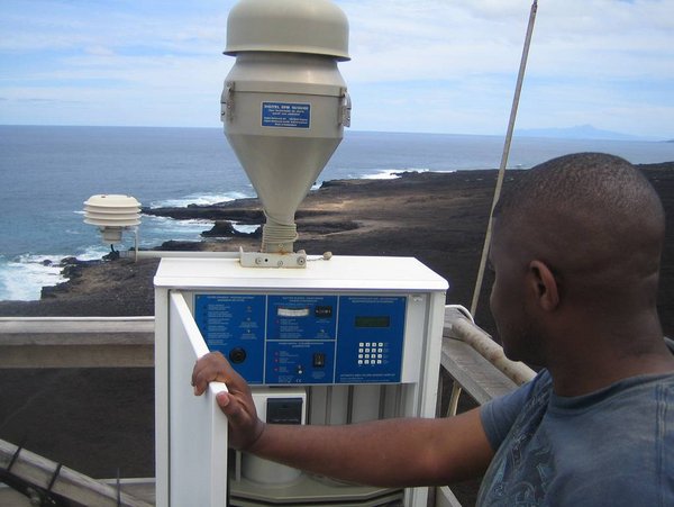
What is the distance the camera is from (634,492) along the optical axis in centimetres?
113

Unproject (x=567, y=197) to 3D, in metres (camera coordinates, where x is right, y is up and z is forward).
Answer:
(0.42, 0.10, 1.35)

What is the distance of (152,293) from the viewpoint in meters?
17.9

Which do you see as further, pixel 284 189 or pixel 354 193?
pixel 354 193

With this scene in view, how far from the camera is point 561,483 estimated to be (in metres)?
1.25

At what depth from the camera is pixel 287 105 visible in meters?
2.96

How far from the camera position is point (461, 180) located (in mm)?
56688

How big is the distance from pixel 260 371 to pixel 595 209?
191cm

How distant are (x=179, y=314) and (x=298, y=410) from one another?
2.53ft

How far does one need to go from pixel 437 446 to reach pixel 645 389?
2.81 feet

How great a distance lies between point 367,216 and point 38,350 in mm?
31344

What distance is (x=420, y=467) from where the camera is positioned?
2041 millimetres

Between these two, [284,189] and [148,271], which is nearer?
[284,189]

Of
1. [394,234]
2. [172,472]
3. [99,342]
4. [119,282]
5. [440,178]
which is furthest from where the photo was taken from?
[440,178]

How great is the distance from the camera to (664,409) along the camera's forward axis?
3.95 ft

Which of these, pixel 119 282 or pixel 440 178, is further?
pixel 440 178

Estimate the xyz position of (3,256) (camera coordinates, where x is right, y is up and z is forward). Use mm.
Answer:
(-17101, -173, 37656)

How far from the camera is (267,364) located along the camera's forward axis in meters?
2.97

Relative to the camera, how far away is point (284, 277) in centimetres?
297

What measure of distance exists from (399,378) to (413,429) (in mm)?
1021

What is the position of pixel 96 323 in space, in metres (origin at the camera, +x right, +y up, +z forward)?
(-1.16, -0.34, 3.54)

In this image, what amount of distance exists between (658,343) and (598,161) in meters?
0.36

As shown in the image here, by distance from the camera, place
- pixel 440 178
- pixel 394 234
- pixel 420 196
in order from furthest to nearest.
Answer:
pixel 440 178
pixel 420 196
pixel 394 234
